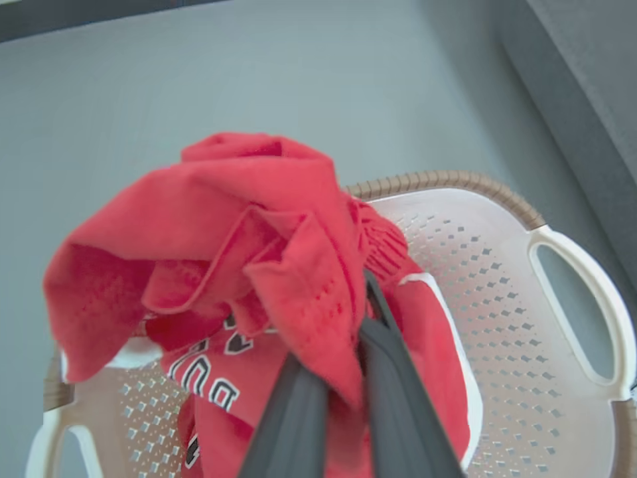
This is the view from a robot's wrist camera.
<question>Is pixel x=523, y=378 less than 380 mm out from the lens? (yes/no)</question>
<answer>yes</answer>
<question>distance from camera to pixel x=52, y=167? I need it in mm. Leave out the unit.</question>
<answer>345</answer>
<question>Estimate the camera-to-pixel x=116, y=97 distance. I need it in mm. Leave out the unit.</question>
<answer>375</answer>
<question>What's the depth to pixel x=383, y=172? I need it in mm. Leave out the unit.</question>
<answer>378</answer>
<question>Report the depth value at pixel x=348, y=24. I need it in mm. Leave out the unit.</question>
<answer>439</answer>
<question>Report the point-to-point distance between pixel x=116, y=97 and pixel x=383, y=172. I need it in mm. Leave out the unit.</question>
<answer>310</answer>
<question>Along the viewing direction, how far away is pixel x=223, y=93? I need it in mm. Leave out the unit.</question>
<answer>389</answer>
